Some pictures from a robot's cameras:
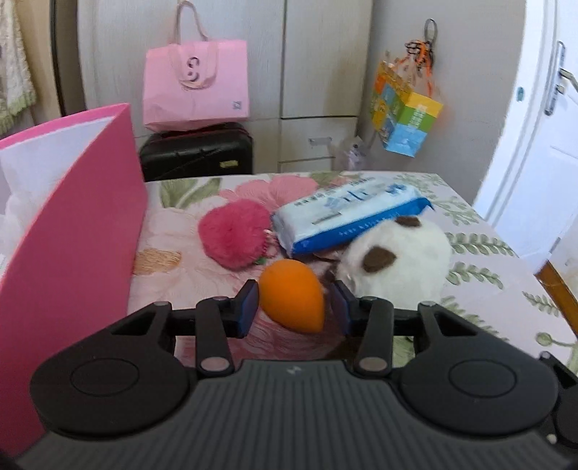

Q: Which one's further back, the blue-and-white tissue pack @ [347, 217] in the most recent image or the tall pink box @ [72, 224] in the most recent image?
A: blue-and-white tissue pack
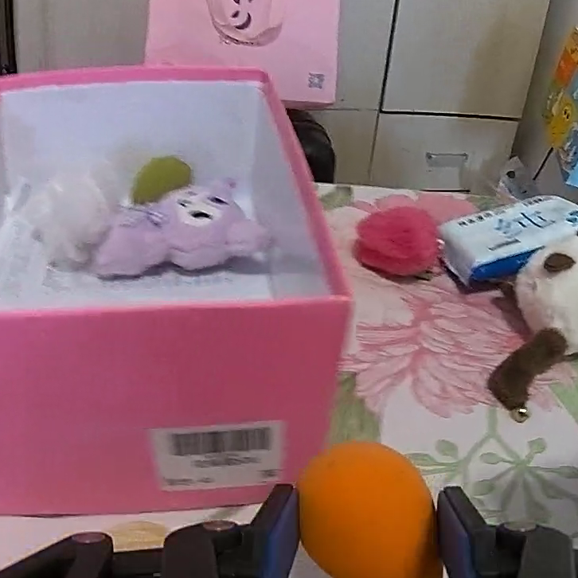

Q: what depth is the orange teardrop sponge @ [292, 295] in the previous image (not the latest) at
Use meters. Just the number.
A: 0.153
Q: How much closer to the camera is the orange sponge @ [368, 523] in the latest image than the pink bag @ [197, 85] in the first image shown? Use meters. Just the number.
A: 0.525
